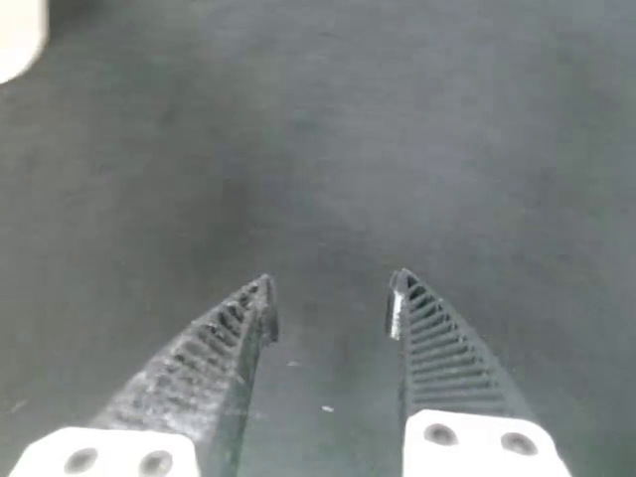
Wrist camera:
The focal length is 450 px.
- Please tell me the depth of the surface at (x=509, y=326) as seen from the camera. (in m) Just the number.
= 0.154
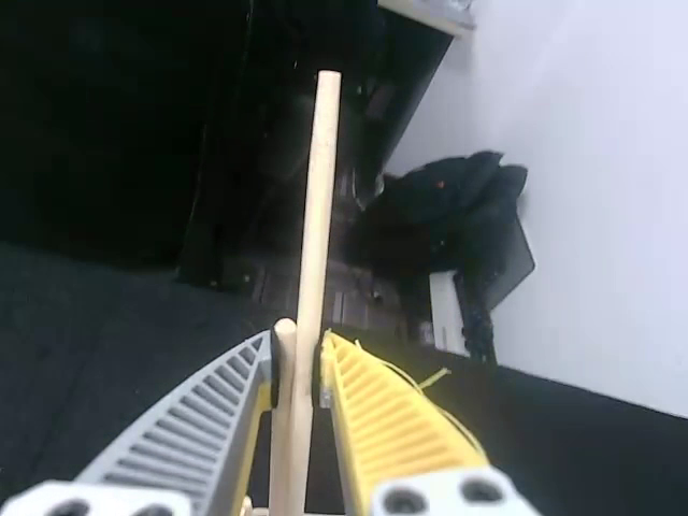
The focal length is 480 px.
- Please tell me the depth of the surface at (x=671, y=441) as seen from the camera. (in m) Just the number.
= 0.505
